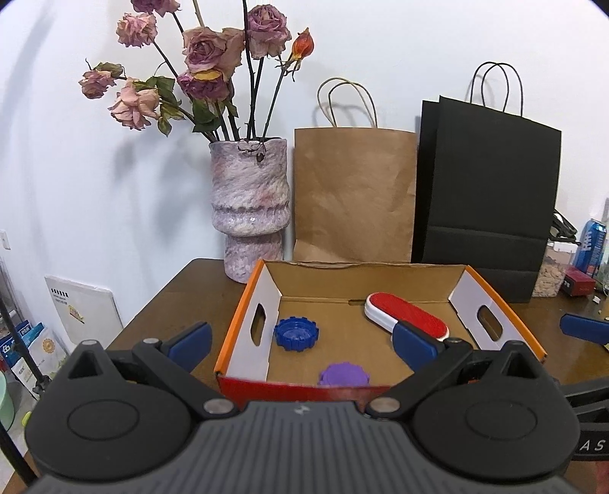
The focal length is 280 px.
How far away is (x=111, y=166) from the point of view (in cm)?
54.9

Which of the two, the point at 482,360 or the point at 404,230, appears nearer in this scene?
the point at 482,360

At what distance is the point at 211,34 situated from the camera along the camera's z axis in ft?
0.788

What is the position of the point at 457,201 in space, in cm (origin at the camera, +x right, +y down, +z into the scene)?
(23.3, -7.9, 37.9)

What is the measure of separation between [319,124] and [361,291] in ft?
0.970

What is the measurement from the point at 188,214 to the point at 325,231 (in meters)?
0.301

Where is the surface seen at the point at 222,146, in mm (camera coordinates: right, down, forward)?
(-117, -156, 379)

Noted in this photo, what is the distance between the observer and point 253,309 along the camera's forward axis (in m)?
0.319

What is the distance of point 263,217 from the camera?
424 mm

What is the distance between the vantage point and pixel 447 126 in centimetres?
34.4

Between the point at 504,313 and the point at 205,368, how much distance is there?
14.72 inches

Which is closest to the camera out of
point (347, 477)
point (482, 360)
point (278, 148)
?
point (347, 477)

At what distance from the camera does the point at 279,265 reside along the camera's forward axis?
41.2 cm

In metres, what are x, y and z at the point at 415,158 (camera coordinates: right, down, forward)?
(0.181, -0.153, 0.415)

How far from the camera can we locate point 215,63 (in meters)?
0.262

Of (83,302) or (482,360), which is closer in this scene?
(482,360)

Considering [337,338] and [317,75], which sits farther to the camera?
[317,75]

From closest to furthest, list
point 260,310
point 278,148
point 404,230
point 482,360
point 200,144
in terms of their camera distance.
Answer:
point 482,360 < point 260,310 < point 278,148 < point 404,230 < point 200,144

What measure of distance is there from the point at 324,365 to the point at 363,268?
0.519 ft

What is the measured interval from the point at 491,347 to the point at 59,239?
43.72 inches

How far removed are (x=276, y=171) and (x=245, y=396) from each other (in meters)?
0.314

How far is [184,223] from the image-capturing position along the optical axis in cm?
58.1

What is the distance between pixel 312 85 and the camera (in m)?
0.438
